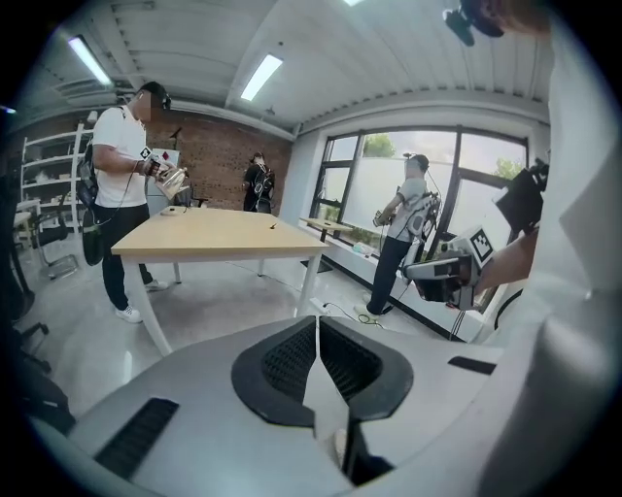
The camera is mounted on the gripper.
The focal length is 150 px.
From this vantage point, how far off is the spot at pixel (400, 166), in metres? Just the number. 1.794
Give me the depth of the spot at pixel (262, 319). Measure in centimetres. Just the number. 108.0
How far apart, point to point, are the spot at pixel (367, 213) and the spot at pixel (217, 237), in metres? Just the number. 2.215
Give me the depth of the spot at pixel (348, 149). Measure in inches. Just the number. 99.7
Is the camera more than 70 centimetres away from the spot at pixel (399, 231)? Yes.
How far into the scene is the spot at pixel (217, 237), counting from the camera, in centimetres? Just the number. 57.9
